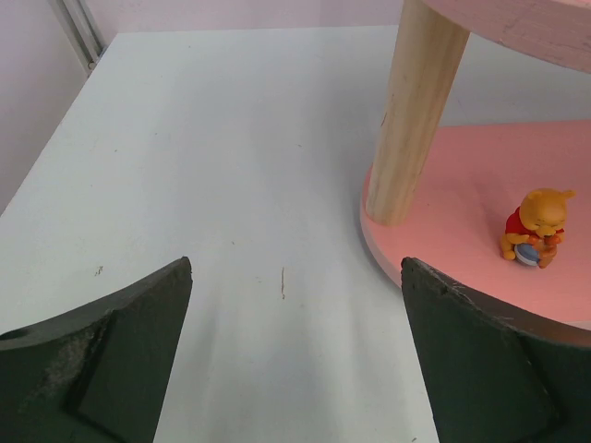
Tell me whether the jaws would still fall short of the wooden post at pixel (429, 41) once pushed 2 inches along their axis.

Yep

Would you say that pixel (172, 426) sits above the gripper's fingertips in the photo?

Nope.

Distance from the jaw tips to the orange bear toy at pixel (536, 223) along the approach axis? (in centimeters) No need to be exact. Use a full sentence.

Measured along the approach axis, the fingertips are short of the orange bear toy at pixel (536, 223) by 5 centimeters.

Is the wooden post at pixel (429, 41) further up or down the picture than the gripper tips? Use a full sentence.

The wooden post at pixel (429, 41) is further up in the picture.

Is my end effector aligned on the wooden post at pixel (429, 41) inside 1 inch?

Nope

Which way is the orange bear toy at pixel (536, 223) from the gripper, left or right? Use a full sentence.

In this image, the orange bear toy at pixel (536, 223) sits on the gripper's right.

